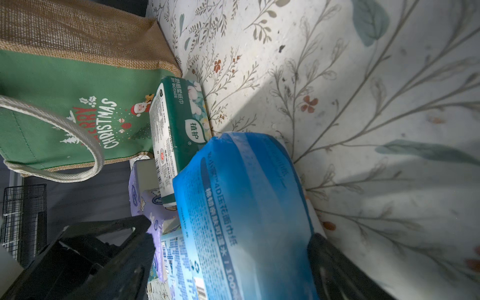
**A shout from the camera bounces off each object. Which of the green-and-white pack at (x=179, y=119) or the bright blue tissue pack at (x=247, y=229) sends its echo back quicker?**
the bright blue tissue pack

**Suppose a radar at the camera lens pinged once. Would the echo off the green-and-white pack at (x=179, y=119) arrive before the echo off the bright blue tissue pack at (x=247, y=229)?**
no

